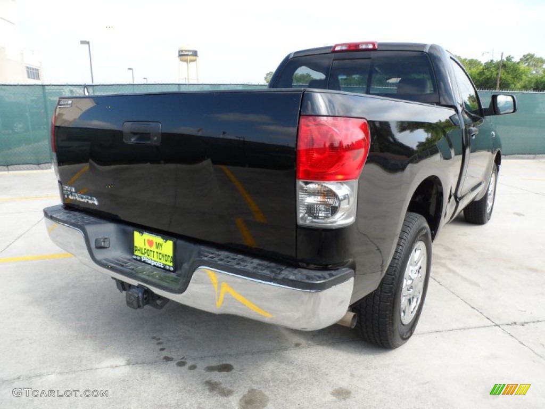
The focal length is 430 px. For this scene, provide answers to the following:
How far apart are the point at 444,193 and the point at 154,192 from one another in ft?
6.37

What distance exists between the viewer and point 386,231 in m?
2.14

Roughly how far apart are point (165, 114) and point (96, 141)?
609 mm

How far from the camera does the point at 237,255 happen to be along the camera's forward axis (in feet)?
6.86

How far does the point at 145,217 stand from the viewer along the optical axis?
2469mm

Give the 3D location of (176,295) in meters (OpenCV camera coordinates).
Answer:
(-0.48, 0.46, 2.17)

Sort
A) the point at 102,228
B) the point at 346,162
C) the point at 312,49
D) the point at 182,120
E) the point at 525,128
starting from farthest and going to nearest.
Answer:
the point at 525,128
the point at 312,49
the point at 102,228
the point at 182,120
the point at 346,162

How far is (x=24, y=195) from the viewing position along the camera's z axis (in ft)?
24.1

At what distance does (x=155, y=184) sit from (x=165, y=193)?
86 mm

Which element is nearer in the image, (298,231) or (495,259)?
(298,231)

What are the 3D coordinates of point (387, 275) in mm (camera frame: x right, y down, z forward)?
(636, 392, 2359)

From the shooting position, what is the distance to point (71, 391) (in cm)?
233

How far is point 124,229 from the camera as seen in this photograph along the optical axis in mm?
2572

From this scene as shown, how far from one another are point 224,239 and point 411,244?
1102mm

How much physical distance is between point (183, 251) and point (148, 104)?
812 millimetres

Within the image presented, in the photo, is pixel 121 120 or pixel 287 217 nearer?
pixel 287 217

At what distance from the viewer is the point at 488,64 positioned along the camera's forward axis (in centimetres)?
5562

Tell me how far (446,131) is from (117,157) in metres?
2.16

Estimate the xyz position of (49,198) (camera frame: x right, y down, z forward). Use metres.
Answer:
(-3.69, -0.10, 7.09)

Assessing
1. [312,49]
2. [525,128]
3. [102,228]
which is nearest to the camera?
[102,228]

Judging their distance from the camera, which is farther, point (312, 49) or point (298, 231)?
point (312, 49)

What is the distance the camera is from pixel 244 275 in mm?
1921

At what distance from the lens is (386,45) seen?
3.66 metres
